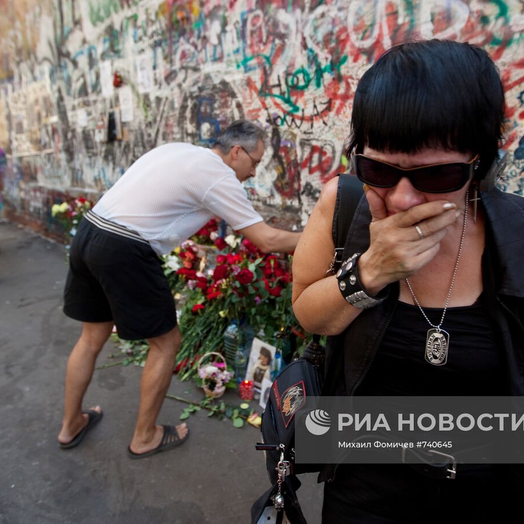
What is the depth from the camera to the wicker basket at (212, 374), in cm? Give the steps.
Edges: (214, 351), (214, 398)
Actual size across the line of sight ~ 36.2 cm
Size in the image = 398 - 351 = 47 px
Focal length ~ 430 px
Distance = focal length * actual size / size in the image = 430 * 36.2 / 47 = 331.2 cm
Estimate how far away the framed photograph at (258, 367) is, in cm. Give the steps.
Edges: (269, 344), (259, 391)
Actual size across the line of sight ~ 36.6 cm
Size in the image = sqrt((269 - 259)**2 + (391 - 344)**2) = 48 px
Distance = focal length * actual size / size in the image = 430 * 36.6 / 48 = 327.9 cm
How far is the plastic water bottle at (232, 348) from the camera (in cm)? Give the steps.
Edges: (236, 320), (236, 370)
Actual size across the line of sight ~ 40.9 cm
Size in the image = 370 - 320 = 50 px
Distance = focal length * actual size / size in the image = 430 * 40.9 / 50 = 351.7 cm
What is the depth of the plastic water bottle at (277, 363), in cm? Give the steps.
Edges: (277, 349), (271, 382)
Actual size across the line of sight ~ 25.1 cm
Size in the image = sqrt((277 - 271)**2 + (382 - 349)**2) = 34 px
Distance = focal length * actual size / size in the image = 430 * 25.1 / 34 = 317.4 cm
